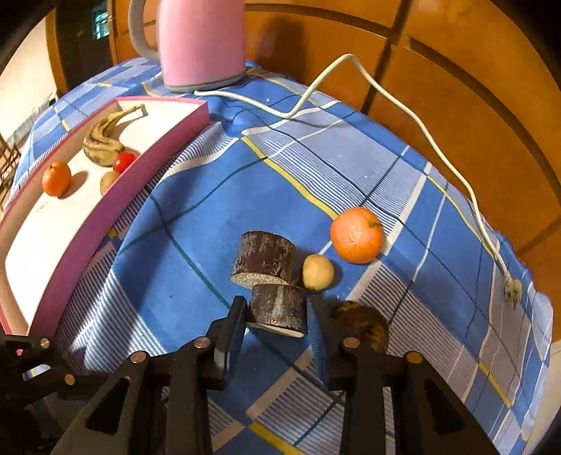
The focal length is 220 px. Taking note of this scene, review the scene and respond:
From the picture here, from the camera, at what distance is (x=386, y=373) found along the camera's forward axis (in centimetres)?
6.2

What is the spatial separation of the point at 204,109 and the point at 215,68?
0.126 meters

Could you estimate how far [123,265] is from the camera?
0.367ft

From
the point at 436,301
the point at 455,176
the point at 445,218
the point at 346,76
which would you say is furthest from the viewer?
the point at 346,76

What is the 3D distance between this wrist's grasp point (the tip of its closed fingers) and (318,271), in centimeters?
3.2

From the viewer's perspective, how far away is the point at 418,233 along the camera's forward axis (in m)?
0.176

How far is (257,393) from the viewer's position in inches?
4.20

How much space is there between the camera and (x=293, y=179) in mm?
183

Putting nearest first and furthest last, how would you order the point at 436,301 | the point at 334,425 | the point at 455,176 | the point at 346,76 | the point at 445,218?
the point at 334,425
the point at 436,301
the point at 445,218
the point at 455,176
the point at 346,76

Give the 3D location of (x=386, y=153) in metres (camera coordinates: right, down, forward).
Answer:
(0.138, -0.114, 0.227)

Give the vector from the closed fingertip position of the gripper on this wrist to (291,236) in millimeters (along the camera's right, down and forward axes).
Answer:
(10, -43, 29)

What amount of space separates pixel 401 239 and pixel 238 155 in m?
0.166

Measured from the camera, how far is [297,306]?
109 millimetres

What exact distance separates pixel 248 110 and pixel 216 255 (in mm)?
186

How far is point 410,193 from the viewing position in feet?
0.651

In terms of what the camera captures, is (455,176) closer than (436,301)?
No

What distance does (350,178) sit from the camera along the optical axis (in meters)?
0.196

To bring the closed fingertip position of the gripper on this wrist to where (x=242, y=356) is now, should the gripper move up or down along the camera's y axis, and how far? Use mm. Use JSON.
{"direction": "down", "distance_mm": 31}

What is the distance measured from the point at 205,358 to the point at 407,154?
307 mm

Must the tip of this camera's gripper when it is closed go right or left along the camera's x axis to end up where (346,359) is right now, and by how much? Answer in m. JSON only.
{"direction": "right", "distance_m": 0.026}

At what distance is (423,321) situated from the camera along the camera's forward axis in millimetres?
139

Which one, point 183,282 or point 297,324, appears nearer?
point 297,324

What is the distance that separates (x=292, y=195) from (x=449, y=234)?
0.596 ft

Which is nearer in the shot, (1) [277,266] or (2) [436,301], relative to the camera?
(1) [277,266]

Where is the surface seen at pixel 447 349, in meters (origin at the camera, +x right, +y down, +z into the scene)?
(0.152, 0.093, 0.128)

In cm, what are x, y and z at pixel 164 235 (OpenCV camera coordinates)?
(-7.9, -0.7, 13.8)

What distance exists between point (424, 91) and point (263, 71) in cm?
27.2
